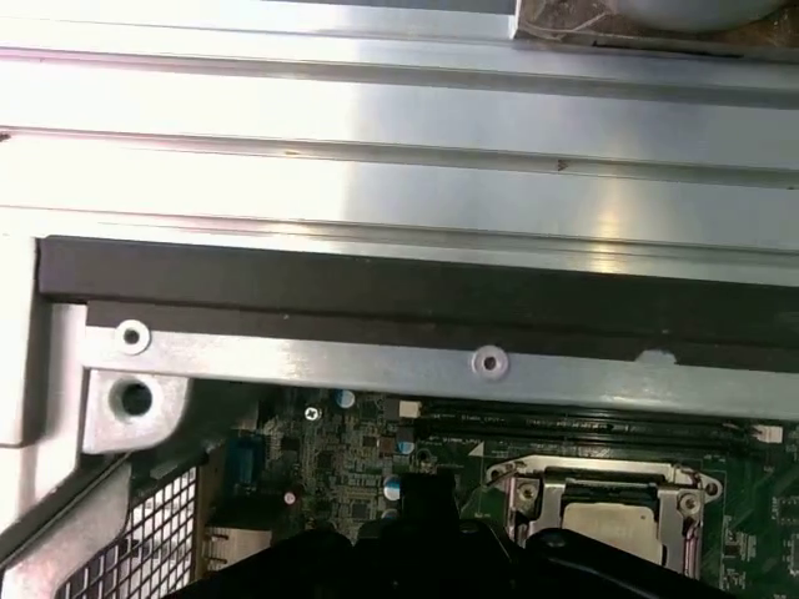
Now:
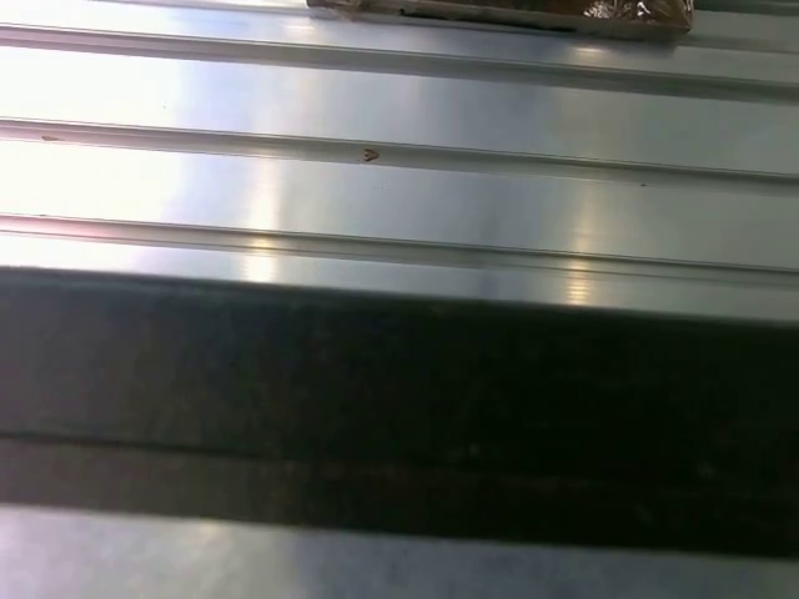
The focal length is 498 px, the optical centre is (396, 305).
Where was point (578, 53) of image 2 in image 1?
[743, 75]
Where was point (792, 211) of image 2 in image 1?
out of view
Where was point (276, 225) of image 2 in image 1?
[488, 229]
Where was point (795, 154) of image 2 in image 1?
out of view
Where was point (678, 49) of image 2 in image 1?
out of view
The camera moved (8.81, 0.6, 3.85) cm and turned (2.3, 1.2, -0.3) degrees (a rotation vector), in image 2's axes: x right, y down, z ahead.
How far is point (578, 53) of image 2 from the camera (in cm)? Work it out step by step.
In image 1: (743, 75)
Lens distortion: small
With the camera's turn undone = (743, 75) rotated by (-2.3, -1.2, 0.3) degrees = (723, 104)
Shift in x = 723 - 578 = 145 px
Pixels from centre = 723 - 396 = 327 px
Depth = (focal length × move right - pixels from centre × move ahead) / shift = (498 × 8.81 - 327 × 3.85) / 145 = (4387.38 - 1258.95) / 145 = 3128.43 / 145 = 21.6 cm
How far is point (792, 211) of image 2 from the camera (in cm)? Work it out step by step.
In image 1: out of view, so can't triangulate
Estimated depth ≈ 20.4 cm
